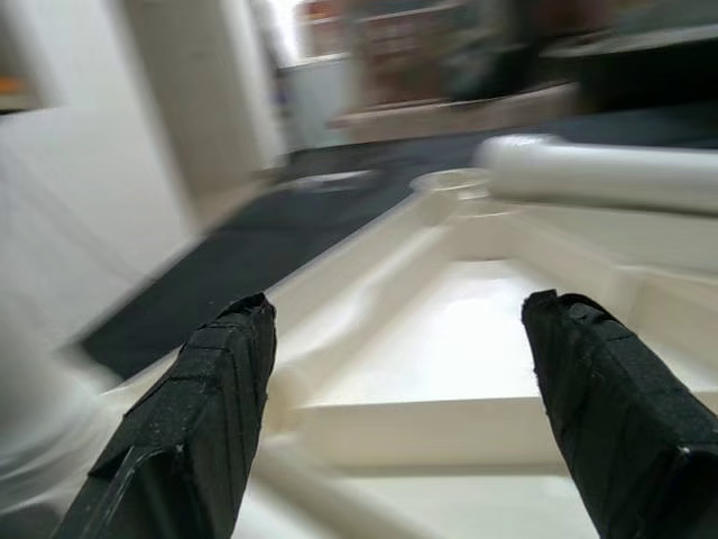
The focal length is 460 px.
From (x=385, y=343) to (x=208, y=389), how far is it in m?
0.164

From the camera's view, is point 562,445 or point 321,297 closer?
point 562,445

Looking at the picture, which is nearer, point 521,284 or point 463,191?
point 521,284

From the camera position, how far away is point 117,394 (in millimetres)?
169

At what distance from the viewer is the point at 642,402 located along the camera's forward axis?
0.209 feet

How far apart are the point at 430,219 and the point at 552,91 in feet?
2.534

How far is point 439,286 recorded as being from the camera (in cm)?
26.8

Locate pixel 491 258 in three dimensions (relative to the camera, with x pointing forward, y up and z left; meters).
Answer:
(0.291, 0.005, -0.091)

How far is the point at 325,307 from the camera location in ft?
0.810

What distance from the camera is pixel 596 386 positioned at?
7.3 cm

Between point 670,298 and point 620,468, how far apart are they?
17.1cm

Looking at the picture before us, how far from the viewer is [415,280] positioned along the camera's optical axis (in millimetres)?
272

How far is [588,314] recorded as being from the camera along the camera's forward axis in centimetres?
8.3

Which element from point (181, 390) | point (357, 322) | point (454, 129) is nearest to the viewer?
point (181, 390)

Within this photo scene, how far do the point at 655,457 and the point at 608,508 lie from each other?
0.054 feet

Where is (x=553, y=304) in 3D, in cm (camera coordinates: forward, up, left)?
(9.0, -0.8, -4.1)

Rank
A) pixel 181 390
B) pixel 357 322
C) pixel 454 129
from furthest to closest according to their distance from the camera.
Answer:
pixel 454 129
pixel 357 322
pixel 181 390

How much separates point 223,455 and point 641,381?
0.065 m

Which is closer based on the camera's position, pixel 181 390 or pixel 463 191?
pixel 181 390

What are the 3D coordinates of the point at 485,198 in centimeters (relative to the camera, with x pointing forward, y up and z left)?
(36.0, 5.5, -10.7)

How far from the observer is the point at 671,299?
202 millimetres

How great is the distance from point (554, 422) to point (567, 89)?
100.4 cm

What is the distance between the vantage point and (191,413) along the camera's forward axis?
0.209ft
